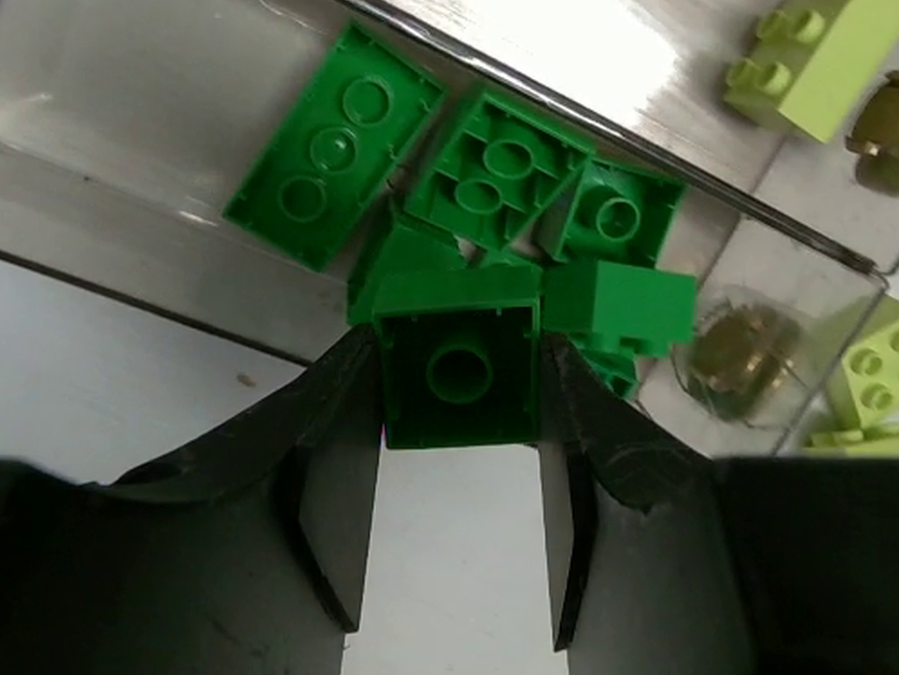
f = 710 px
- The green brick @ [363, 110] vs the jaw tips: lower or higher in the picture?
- The green brick @ [363, 110] is higher in the picture.
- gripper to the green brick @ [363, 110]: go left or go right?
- Left, I think.
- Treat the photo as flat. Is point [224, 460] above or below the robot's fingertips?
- Point [224, 460] appears below the robot's fingertips in the photo.
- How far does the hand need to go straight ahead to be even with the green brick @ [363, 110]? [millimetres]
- Approximately 73 millimetres.
